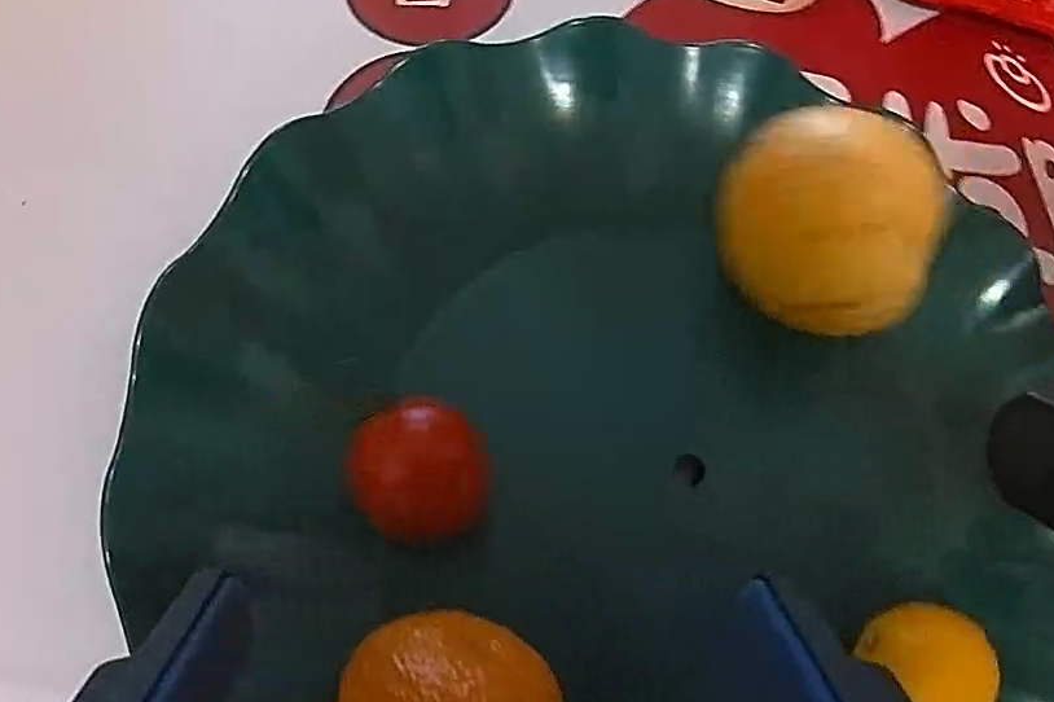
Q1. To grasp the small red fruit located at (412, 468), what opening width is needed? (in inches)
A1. 1.0in

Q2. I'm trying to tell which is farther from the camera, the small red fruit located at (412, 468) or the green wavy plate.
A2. The green wavy plate

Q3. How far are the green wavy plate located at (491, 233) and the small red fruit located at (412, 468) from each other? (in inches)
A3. 2.7in

